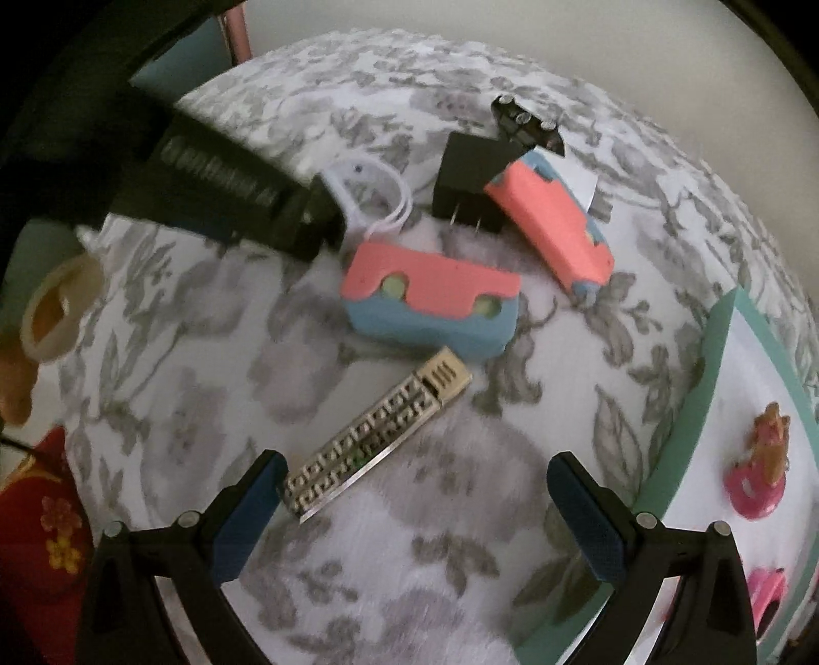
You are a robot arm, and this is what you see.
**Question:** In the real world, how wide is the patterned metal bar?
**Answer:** The true width of the patterned metal bar is 16 mm.

